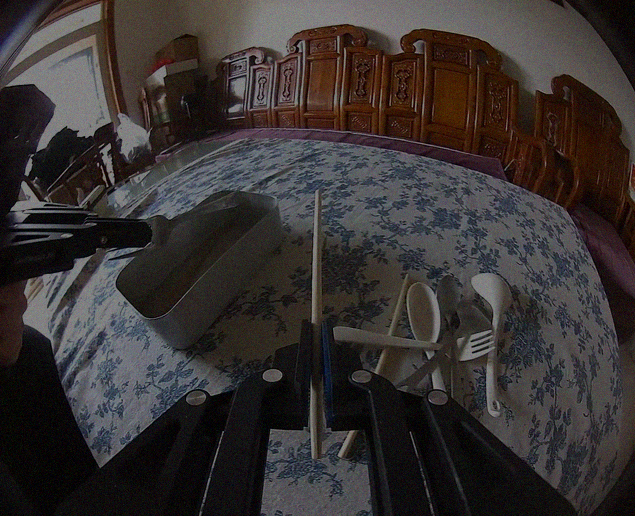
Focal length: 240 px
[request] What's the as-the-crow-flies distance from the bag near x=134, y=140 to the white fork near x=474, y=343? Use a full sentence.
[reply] The distance from the bag near x=134, y=140 to the white fork near x=474, y=343 is 221.5 cm.
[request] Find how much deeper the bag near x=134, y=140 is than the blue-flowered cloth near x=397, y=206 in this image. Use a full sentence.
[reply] The difference in camera distance, the bag near x=134, y=140 minus the blue-flowered cloth near x=397, y=206, is 96.3 cm.
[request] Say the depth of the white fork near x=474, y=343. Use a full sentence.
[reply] The depth of the white fork near x=474, y=343 is 17.9 cm.
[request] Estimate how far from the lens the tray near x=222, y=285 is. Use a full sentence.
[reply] Measured from the camera, the tray near x=222, y=285 is 22.9 cm away.
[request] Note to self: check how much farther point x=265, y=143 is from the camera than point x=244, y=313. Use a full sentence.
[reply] Along the viewing axis, point x=265, y=143 lies beyond point x=244, y=313 by 42.7 cm.
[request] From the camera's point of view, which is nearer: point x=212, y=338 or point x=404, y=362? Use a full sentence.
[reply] Of the two, point x=212, y=338 and point x=404, y=362, the one nearest the camera is point x=404, y=362.
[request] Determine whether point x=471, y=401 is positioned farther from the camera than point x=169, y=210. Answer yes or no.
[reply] No.
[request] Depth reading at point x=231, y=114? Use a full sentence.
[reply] As far as I can tell, point x=231, y=114 is 149.9 cm from the camera.
